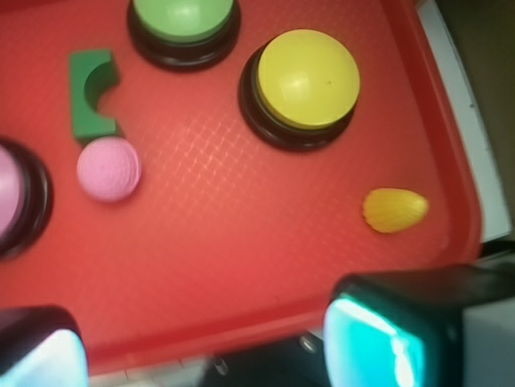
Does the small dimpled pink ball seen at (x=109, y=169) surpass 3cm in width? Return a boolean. true
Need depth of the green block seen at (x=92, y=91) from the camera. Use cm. around 23.2cm
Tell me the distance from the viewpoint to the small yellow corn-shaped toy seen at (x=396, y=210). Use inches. around 8.7in
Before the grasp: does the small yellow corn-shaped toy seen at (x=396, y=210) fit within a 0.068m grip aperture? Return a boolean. true
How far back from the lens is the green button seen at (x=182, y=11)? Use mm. around 223mm
